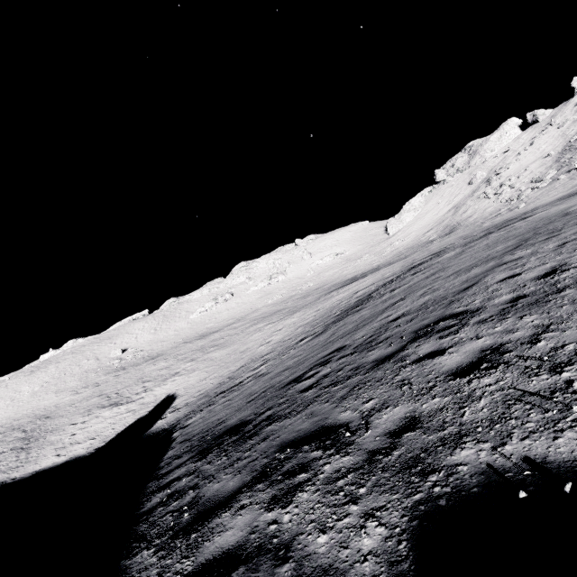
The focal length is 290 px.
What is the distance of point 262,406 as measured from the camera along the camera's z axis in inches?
324

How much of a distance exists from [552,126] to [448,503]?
2651 inches

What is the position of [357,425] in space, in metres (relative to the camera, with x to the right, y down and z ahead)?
(0.94, 1.86, 3.93)

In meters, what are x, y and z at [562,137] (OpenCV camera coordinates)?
(40.78, -22.51, 43.00)

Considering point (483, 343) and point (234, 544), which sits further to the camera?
point (483, 343)

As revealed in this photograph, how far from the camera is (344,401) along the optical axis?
4.89 metres

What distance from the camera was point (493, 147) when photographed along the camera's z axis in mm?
59188

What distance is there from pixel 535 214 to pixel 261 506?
26758mm

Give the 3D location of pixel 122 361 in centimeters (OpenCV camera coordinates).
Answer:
(-3362, 1467, 5831)

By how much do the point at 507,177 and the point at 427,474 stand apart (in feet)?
199

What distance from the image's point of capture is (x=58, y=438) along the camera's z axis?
30.4 metres

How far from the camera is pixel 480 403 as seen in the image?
3119 millimetres

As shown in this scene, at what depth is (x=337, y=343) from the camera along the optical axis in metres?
11.4

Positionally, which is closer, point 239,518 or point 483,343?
point 239,518

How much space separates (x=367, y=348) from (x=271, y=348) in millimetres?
19020

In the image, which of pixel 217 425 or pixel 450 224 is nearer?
pixel 217 425

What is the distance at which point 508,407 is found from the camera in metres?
2.85

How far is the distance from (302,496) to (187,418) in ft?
58.1

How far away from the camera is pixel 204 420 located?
13.5 m

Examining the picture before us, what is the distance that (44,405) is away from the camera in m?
47.5

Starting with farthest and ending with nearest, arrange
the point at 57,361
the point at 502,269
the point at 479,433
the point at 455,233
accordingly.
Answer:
1. the point at 57,361
2. the point at 455,233
3. the point at 502,269
4. the point at 479,433

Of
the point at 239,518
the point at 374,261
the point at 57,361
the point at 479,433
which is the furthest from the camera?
the point at 57,361

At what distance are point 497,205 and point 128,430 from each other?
181 ft
